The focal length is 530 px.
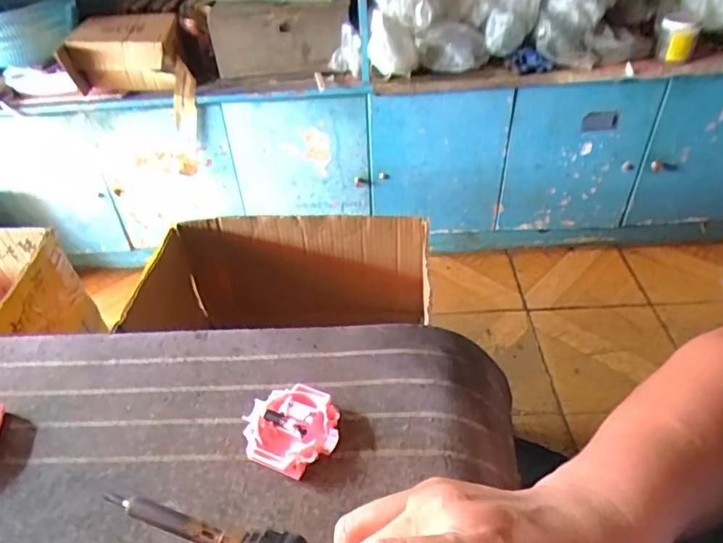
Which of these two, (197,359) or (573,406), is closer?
(197,359)

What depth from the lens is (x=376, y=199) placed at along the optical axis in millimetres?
1367

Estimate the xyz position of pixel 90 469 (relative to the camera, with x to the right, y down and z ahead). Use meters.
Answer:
(-0.157, 0.114, 0.304)

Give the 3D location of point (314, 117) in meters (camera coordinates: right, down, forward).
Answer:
(-0.110, -0.356, 1.220)

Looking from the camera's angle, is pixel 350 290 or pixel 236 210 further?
pixel 236 210

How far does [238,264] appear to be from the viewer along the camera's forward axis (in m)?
0.857

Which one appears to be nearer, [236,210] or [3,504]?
[3,504]

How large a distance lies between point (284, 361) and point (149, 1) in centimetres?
137.7

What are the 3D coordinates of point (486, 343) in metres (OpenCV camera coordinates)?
(0.297, 0.172, 1.251)

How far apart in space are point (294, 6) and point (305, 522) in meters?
1.103

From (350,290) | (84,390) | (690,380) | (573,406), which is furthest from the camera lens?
(573,406)

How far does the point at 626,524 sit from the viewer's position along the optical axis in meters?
0.225

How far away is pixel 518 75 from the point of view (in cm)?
117.0

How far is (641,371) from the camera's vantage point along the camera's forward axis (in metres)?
1.154

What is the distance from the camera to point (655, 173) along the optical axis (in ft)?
4.344

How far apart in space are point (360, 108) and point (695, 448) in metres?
1.054

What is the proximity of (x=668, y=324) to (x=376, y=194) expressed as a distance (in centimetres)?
77.5

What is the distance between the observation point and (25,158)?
4.246 ft

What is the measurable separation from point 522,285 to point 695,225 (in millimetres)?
521

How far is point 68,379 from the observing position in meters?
0.360

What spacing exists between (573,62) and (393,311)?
0.740m

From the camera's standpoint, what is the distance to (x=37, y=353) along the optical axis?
379mm

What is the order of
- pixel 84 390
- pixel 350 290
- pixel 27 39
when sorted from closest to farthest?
pixel 84 390, pixel 350 290, pixel 27 39
